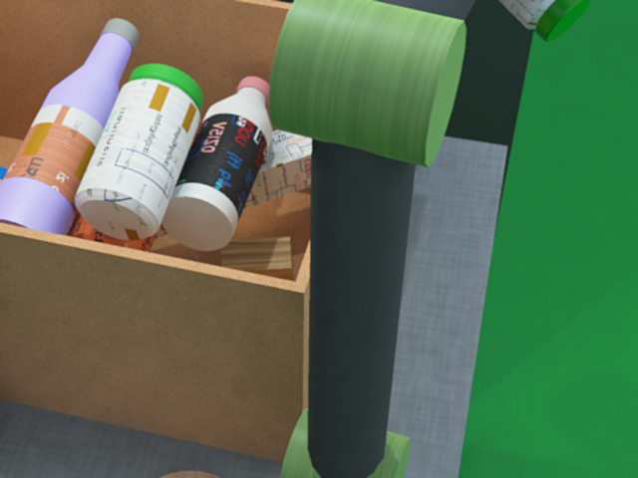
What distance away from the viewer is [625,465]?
1857mm

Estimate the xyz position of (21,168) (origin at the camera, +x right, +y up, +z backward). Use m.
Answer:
(-0.224, 0.053, -0.884)

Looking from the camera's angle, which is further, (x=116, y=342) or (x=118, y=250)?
(x=116, y=342)

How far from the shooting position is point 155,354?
87.2 cm

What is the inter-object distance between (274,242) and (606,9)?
1804mm

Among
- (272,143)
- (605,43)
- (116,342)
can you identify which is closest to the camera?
(116,342)

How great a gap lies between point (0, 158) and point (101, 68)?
0.252m

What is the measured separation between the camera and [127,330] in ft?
2.813

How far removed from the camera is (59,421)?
964mm

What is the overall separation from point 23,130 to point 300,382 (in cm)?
47.4

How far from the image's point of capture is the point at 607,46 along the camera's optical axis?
8.385 feet

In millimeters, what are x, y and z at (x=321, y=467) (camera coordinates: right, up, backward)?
(2, -149, -765)

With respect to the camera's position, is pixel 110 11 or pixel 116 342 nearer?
pixel 116 342

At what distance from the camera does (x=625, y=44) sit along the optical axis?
8.403 ft

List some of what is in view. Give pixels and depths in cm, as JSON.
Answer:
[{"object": "bottle", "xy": [220, 169], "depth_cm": 91.8}, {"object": "jar", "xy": [141, 153], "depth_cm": 86.1}]

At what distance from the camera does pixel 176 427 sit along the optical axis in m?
0.942

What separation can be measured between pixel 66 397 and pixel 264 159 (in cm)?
25.9

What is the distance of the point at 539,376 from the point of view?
1.968 m
